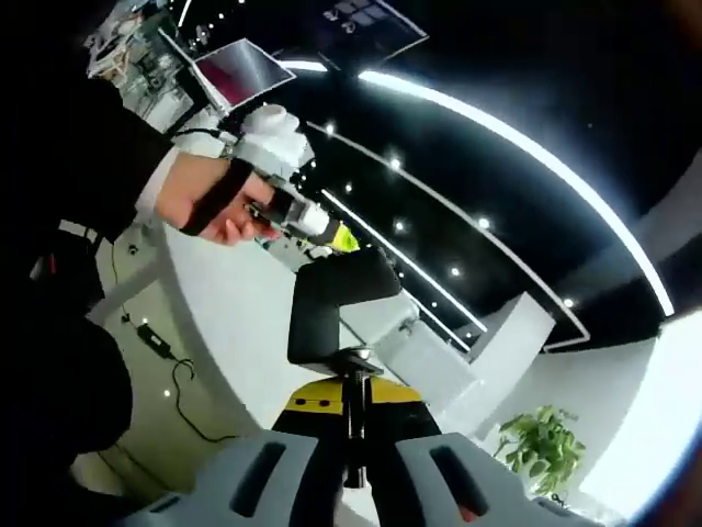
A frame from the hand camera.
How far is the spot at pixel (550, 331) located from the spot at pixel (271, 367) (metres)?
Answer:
About 3.804 metres, straight-line.
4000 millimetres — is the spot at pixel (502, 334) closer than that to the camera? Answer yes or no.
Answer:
Yes
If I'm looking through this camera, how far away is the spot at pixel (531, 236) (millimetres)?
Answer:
2329 millimetres.
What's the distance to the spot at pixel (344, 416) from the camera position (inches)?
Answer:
About 3.0 inches.
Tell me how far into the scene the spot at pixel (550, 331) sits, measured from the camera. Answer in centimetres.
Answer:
Depth: 249.1 centimetres.
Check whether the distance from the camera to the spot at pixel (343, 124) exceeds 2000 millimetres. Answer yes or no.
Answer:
Yes
